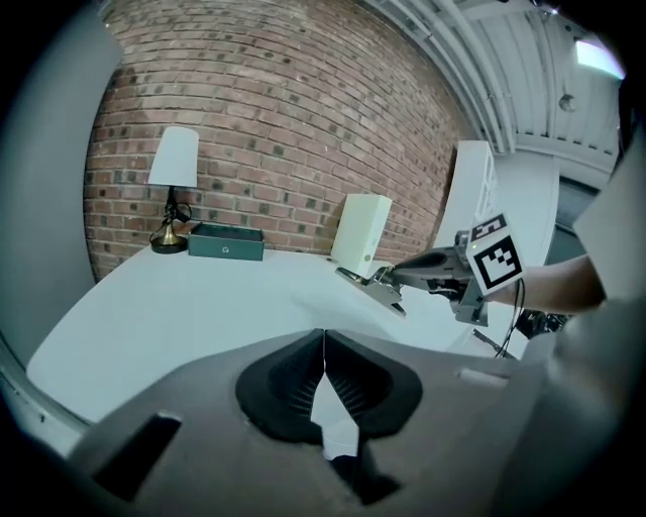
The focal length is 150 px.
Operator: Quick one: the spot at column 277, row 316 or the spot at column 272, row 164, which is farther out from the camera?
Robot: the spot at column 272, row 164
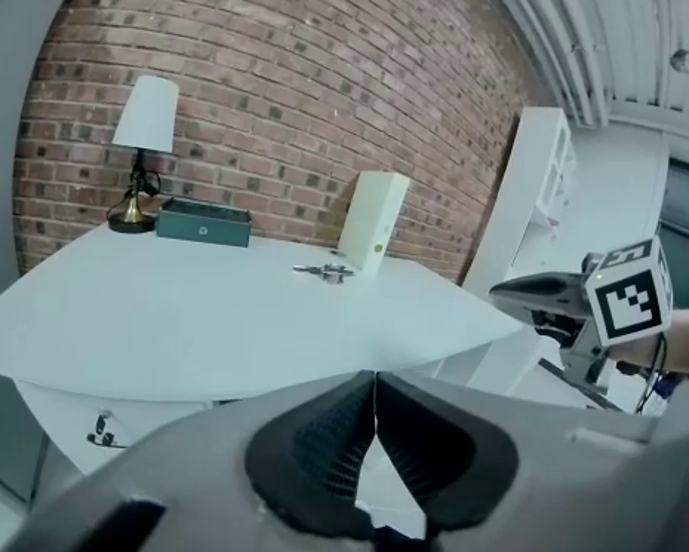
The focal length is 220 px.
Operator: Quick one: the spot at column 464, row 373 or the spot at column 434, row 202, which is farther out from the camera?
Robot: the spot at column 434, row 202
